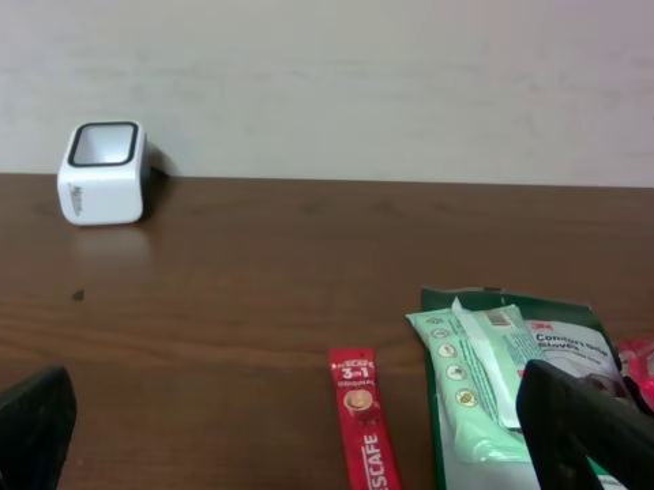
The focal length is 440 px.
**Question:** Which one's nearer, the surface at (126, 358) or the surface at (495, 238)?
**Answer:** The surface at (126, 358).

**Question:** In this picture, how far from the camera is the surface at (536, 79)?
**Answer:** 21.8 inches.

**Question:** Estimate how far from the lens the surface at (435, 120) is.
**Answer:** 22.6 inches.

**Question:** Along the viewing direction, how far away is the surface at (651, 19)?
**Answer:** 20.6 inches.

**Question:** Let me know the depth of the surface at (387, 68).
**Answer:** 21.2 inches.

